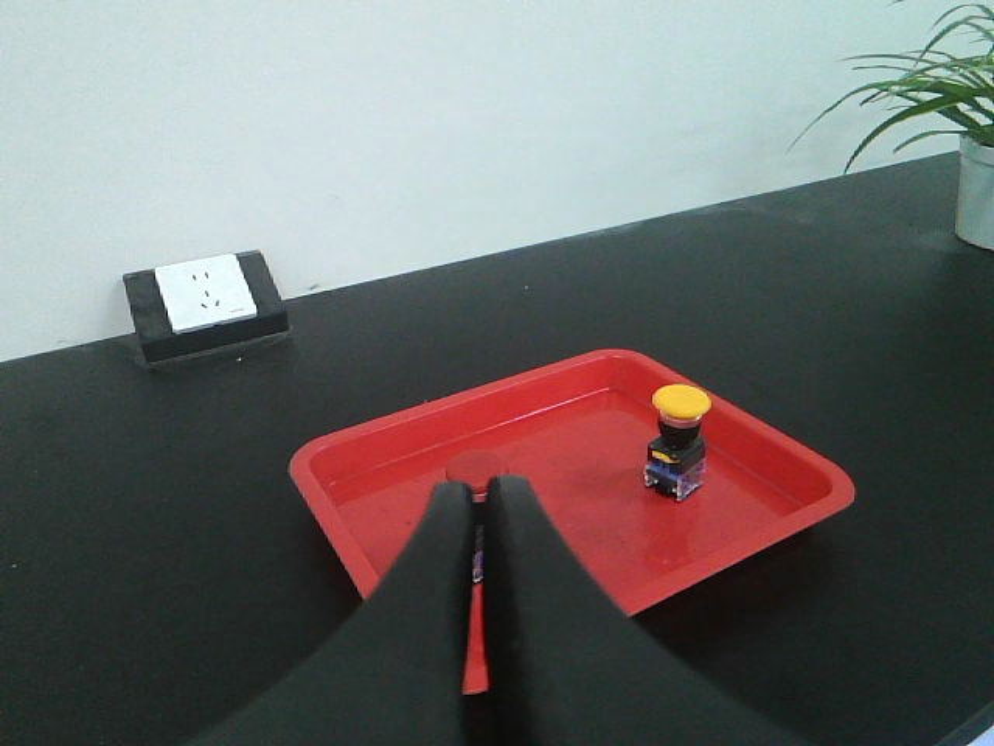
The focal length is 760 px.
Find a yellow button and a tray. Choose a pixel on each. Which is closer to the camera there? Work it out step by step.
Yellow button: pixel (677, 400), depth ~ 52.6 cm
Tray: pixel (567, 426), depth ~ 64.1 cm
Comparison: 52.6 < 64.1
Answer: yellow button
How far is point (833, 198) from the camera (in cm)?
121.3
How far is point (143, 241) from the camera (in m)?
0.816
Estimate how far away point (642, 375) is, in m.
0.670
